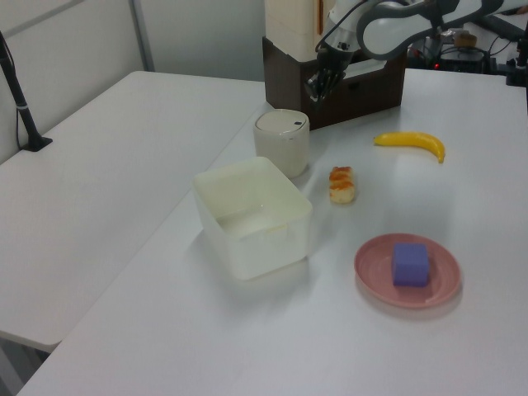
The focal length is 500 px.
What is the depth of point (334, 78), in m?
1.166
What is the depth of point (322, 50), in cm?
110.5
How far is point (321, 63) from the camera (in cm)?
112.0
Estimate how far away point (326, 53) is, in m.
1.100
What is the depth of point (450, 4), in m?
0.870
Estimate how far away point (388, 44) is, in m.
0.931
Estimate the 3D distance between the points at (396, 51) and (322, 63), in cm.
21.1
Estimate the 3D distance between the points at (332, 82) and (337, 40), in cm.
13.4
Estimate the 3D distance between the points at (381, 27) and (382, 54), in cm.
5.2
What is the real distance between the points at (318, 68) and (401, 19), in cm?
25.7
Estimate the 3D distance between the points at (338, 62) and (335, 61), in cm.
0.8
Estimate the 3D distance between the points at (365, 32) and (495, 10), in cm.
22.2
